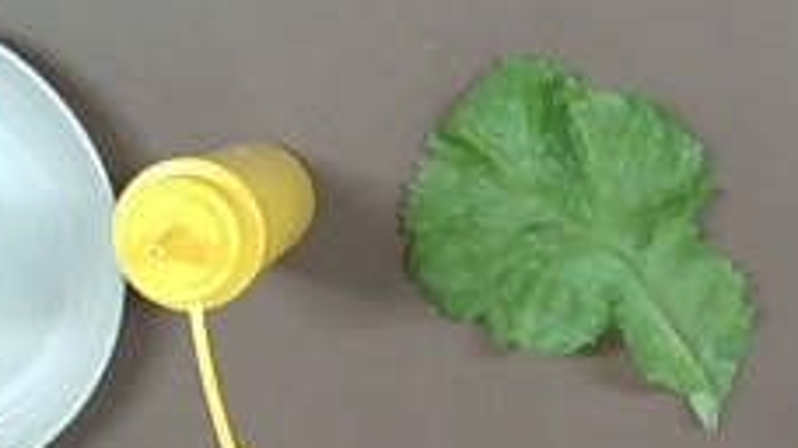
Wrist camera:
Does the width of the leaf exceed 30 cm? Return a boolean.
False
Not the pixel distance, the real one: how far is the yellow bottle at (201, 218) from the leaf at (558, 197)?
18.0 cm
